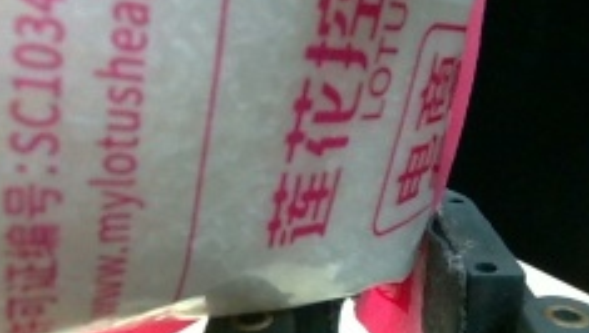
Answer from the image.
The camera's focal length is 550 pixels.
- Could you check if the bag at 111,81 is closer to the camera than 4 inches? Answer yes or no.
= Yes
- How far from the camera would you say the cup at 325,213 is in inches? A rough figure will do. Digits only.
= Cup not found
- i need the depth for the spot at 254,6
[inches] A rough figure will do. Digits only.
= 2
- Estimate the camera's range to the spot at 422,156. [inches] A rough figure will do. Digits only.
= 3
